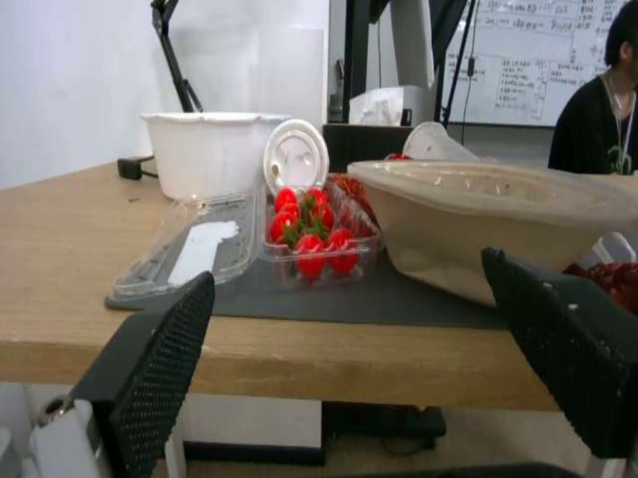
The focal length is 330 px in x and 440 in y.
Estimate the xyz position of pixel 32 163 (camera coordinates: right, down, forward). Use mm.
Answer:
(-762, -161, 819)

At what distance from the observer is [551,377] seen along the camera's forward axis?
8.7 cm

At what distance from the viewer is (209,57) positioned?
0.76 m

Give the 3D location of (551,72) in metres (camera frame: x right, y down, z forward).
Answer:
(1.709, -0.988, 2.438)

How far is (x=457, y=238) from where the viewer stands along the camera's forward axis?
0.22m

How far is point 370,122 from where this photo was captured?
73.5 centimetres

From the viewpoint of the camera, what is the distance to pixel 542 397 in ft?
0.61

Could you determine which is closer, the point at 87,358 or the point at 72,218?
the point at 87,358

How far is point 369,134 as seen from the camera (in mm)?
697

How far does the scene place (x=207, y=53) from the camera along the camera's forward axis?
760 mm

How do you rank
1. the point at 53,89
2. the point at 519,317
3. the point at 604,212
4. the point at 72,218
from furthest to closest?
the point at 53,89 > the point at 72,218 > the point at 604,212 > the point at 519,317

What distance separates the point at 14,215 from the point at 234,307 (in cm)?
36.9

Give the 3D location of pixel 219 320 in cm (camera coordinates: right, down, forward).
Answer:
(-7.0, 3.8, 21.5)

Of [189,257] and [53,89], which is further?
[53,89]

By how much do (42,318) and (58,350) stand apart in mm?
36

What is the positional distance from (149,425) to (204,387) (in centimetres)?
12.2

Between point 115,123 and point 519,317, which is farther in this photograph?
point 115,123

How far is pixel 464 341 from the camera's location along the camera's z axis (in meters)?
0.21

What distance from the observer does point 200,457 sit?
1031 mm

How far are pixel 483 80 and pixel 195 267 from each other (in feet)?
8.90

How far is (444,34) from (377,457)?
1.19 metres

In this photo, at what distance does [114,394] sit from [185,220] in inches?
13.67

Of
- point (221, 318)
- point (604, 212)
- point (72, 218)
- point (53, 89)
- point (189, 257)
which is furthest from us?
point (53, 89)
